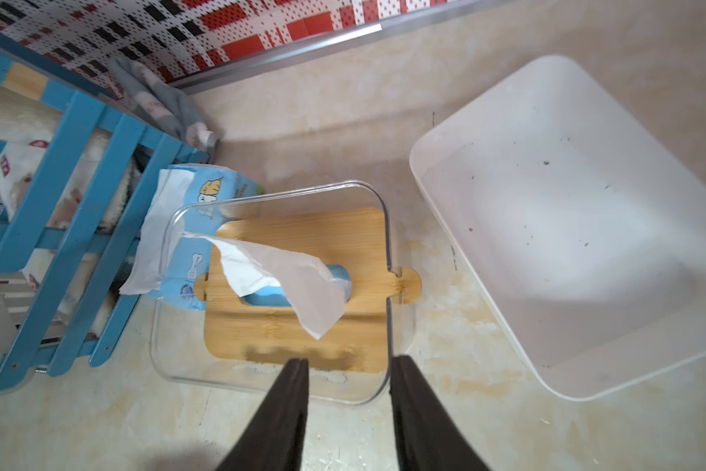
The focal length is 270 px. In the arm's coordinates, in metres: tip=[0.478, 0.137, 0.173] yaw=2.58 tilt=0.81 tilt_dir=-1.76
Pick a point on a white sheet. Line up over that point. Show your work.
White sheet: at (291, 278)
Where the gripper would land: (412, 335)
Gap right in the picture: about -0.052 m
Gap up in the picture: about 0.037 m
Picture right, in the arm's axes = (cos(yaw), sin(yaw)) = (cos(2.58), sin(2.58)) = (-0.846, 0.533)
Picture up, in the arm's axes = (-sin(yaw), cos(yaw)) = (-0.533, -0.846)
Move = gap right * picture right + gap up * picture up = -0.052 * (-0.846, 0.533) + 0.037 * (-0.533, -0.846) = (0.024, -0.059) m
Target = tip + move = (0.478, 0.137) + (0.024, -0.059) = (0.502, 0.078) m
Length of the move = sqrt(0.024^2 + (-0.059)^2) = 0.064 m
Lined up before moving (within 0.02 m)? 0.064 >= 0.02, so no
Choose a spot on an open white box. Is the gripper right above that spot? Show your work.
Open white box: at (565, 236)
Where the gripper would land: (412, 335)
Gap right in the picture: about 0.122 m
Gap up in the picture: about 0.072 m
Picture right, in the arm's axes = (cos(yaw), sin(yaw)) = (cos(2.58), sin(2.58)) = (-0.846, 0.533)
Picture up, in the arm's axes = (-sin(yaw), cos(yaw)) = (-0.533, -0.846)
Move = gap right * picture right + gap up * picture up = 0.122 * (-0.846, 0.533) + 0.072 * (-0.533, -0.846) = (-0.142, 0.004) m
Target = tip + move = (0.478, 0.137) + (-0.142, 0.004) = (0.336, 0.141) m
Length of the move = sqrt((-0.142)^2 + 0.004^2) = 0.142 m
Lined up (within 0.02 m)? 0.142 >= 0.02, so no
